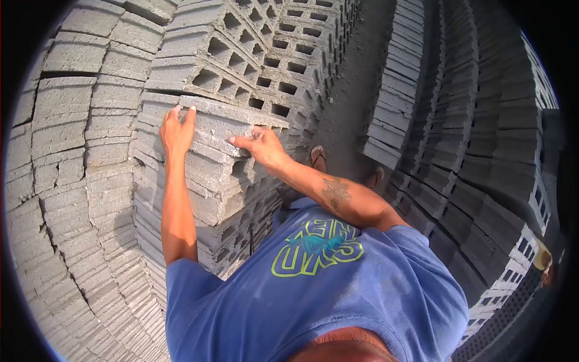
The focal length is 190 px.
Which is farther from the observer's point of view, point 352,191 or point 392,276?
point 352,191

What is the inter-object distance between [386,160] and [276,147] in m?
0.704

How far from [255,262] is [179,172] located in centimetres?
23.9

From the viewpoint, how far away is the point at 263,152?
13.47 inches

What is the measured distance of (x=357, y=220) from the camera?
332 millimetres

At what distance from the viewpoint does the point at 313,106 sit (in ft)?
2.790

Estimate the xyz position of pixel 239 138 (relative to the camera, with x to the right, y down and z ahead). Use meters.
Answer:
(-0.098, -0.107, 0.353)

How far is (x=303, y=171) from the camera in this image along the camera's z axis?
0.351 m

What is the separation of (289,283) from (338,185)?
8.27 inches

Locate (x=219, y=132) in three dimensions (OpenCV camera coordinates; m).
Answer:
(-0.152, -0.129, 0.373)

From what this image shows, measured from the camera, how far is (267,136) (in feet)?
1.173

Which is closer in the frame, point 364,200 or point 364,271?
point 364,271

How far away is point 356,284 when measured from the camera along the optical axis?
15.8cm

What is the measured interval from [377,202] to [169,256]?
0.419m

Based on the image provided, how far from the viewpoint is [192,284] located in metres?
0.235

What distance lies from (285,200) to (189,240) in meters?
0.336

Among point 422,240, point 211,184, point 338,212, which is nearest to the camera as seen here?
point 422,240

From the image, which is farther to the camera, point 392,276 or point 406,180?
point 406,180

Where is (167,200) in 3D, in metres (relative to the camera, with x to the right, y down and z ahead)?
(-0.245, 0.018, 0.317)

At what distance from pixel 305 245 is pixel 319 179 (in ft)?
0.435

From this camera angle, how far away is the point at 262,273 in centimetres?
21.1

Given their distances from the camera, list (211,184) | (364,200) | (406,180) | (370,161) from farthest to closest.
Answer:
(370,161)
(406,180)
(211,184)
(364,200)

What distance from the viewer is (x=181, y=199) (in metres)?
0.332
